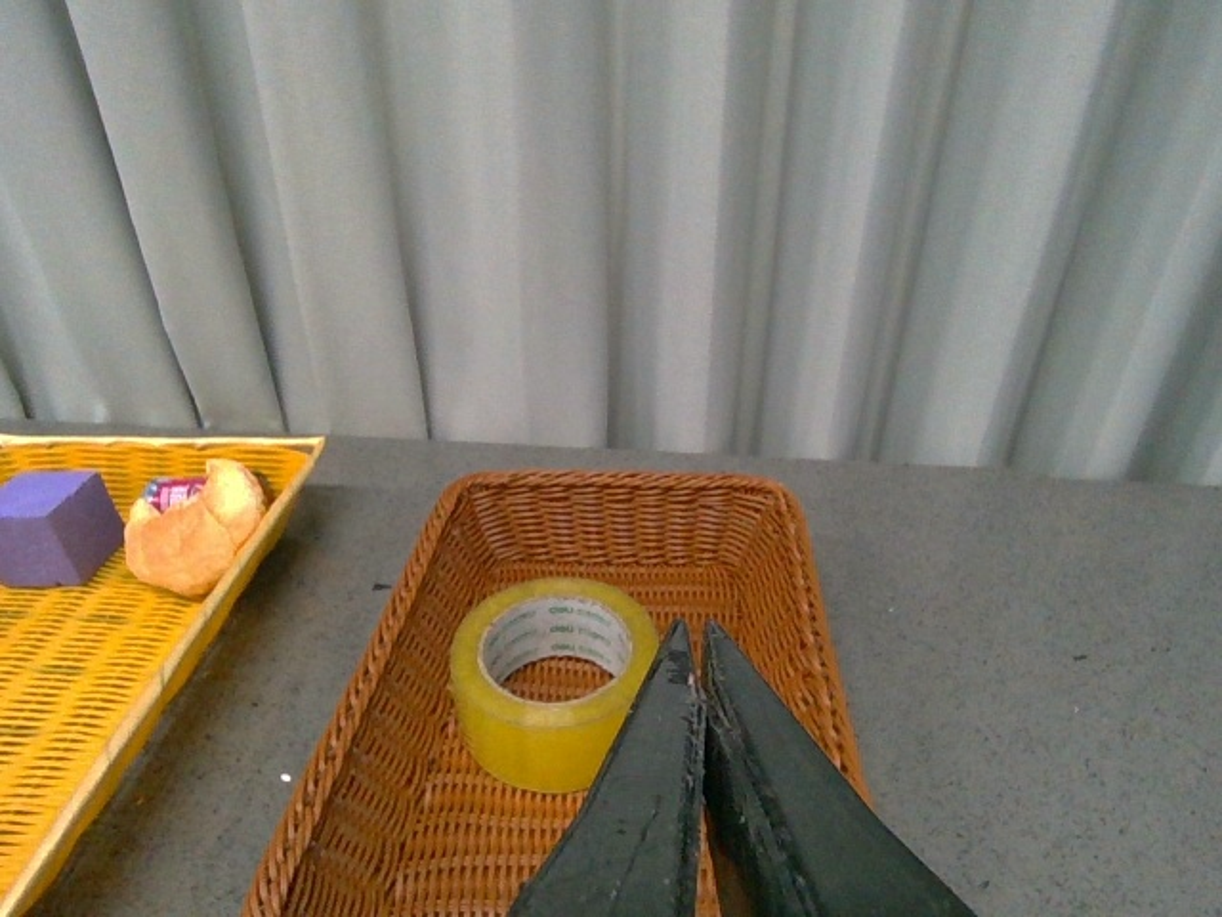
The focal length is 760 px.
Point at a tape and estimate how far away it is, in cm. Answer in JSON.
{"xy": [537, 746], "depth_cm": 35.4}
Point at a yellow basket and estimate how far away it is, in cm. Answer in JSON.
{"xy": [96, 654], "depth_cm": 47.1}
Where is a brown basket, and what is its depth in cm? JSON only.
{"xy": [396, 826], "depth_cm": 35.7}
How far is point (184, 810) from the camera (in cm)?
38.2
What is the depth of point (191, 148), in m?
0.586
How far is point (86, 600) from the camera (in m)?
0.514
